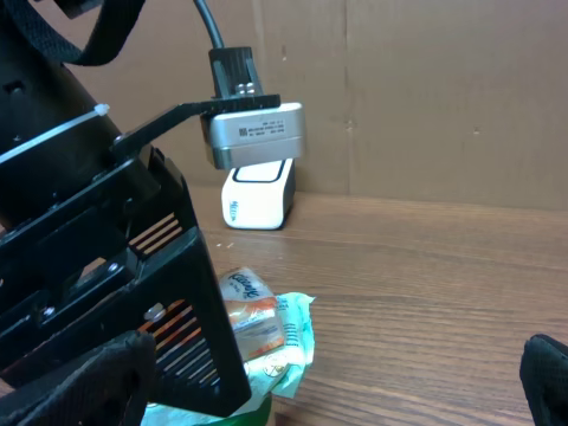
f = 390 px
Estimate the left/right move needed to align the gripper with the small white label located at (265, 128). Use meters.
left: 0.031
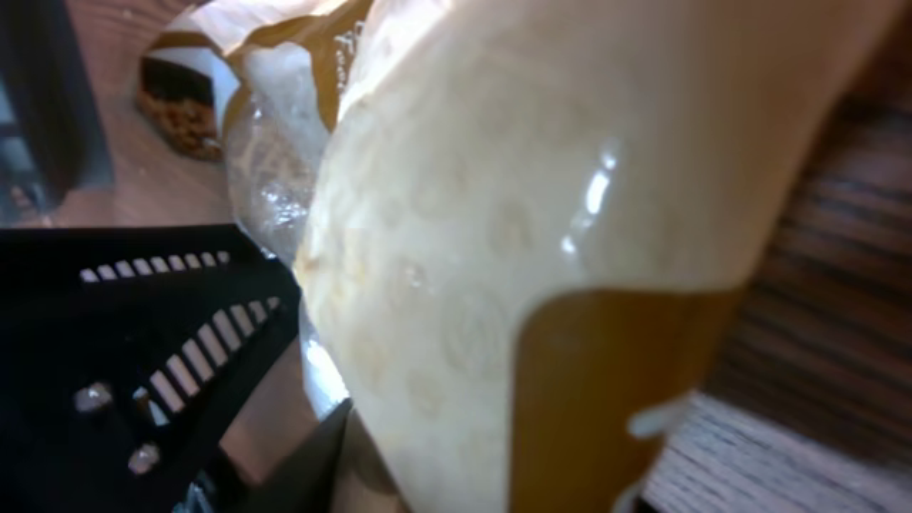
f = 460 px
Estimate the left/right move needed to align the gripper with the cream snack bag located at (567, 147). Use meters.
right: 0.015
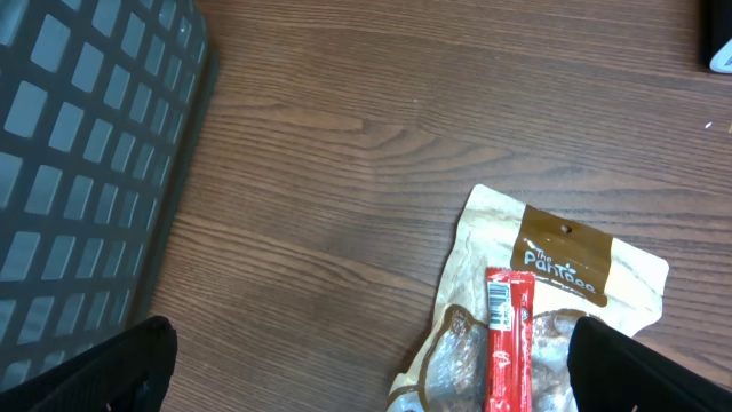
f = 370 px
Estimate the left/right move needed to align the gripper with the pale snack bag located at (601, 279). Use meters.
right: 0.170
